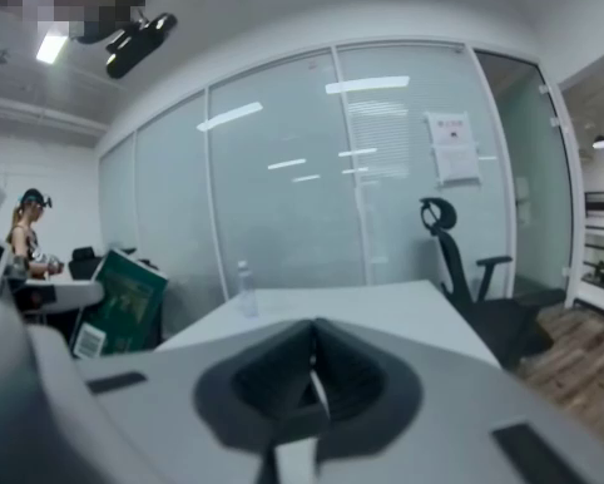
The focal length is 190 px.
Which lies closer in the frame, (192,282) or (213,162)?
(213,162)

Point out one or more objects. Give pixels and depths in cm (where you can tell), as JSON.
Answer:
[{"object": "pack", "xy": [122, 301]}, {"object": "small bottle", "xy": [242, 285], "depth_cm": 74.6}]

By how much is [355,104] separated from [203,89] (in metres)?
1.348

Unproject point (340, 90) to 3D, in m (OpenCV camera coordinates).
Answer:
(0.251, -1.025, 1.038)

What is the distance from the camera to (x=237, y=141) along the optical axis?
1274 millimetres

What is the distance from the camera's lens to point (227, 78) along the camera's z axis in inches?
47.80

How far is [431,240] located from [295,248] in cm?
89.7

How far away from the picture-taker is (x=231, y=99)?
1244 mm

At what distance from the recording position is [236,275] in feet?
4.668

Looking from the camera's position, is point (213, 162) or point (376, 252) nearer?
point (376, 252)

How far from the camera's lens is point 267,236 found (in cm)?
130.8

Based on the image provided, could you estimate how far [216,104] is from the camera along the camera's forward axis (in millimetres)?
1283

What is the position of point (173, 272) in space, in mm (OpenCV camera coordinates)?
(-1229, 306, 1618)

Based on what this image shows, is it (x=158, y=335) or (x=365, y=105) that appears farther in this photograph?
(x=365, y=105)

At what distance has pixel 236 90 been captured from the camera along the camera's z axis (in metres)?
1.223

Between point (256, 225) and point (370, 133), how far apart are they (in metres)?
0.989

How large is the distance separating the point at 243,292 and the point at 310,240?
1.993 ft

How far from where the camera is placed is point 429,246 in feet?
3.440
